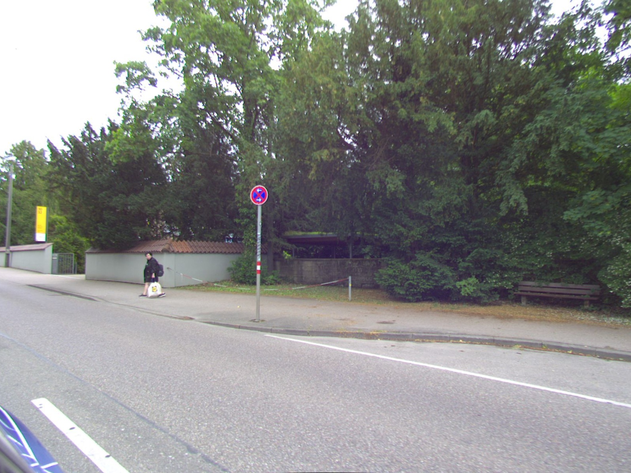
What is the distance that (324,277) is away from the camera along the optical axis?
741 inches

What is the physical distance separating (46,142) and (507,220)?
20.3 meters

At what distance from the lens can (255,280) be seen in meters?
18.1

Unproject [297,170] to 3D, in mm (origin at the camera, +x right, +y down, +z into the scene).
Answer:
(-561, -2117, 12891)

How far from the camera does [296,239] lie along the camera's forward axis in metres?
21.1

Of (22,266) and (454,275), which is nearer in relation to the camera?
(454,275)

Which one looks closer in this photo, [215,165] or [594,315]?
[594,315]

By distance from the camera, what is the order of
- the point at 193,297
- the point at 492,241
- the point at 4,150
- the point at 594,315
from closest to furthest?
1. the point at 594,315
2. the point at 492,241
3. the point at 193,297
4. the point at 4,150

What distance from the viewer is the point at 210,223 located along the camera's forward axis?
71.3 feet

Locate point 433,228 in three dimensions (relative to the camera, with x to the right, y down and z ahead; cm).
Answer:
(395, -27, 1302)

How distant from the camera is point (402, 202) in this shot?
12.3 metres

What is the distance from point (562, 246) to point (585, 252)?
0.61 meters

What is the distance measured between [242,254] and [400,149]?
1030cm

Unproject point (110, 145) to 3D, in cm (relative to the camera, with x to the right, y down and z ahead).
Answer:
(-845, -367, 1656)

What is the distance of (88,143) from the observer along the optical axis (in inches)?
746

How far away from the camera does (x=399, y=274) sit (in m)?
11.9

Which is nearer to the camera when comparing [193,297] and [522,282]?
[522,282]

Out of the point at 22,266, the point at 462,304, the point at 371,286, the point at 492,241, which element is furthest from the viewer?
the point at 22,266

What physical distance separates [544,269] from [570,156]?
345cm

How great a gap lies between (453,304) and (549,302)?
2672 millimetres

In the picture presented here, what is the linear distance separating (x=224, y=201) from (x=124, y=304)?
1031 centimetres

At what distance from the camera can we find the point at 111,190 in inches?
702

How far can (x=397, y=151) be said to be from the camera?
1228cm
